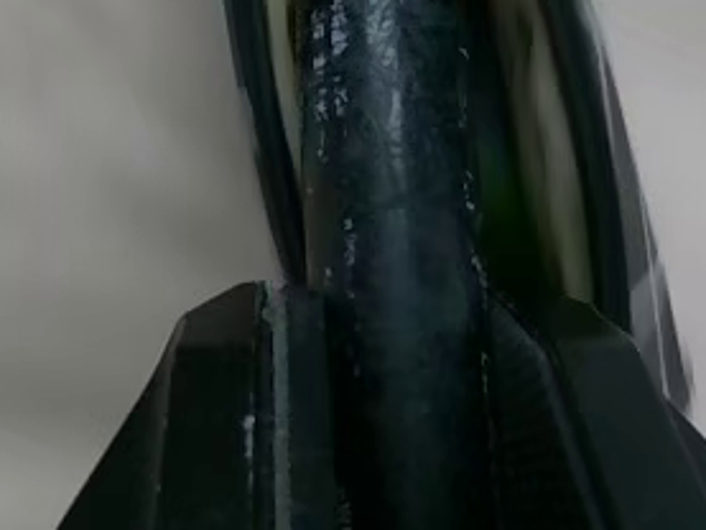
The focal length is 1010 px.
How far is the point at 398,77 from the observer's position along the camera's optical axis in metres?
0.095

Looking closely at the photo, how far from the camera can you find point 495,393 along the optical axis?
0.273ft

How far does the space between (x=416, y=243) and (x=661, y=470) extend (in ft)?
0.096

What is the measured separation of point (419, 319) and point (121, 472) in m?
0.028

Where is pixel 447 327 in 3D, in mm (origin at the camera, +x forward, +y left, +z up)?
(84, -8, -5)

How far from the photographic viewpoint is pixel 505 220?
0.345 ft

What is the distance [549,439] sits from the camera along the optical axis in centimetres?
7.1

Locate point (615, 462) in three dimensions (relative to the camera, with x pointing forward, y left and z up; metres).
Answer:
(0.067, -0.017, -0.013)

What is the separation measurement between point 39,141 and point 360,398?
0.089 meters

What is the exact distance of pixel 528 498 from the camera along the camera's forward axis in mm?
75

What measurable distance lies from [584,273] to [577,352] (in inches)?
1.17

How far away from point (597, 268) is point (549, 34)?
0.081 ft

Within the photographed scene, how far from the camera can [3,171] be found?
0.147 meters

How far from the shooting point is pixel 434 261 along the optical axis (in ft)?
0.285

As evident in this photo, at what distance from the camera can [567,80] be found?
105mm

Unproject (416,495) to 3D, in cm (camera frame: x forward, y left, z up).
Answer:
(7.9, -0.5, -1.8)

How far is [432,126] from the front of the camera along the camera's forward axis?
9.4cm

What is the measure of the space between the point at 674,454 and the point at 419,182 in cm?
3.4
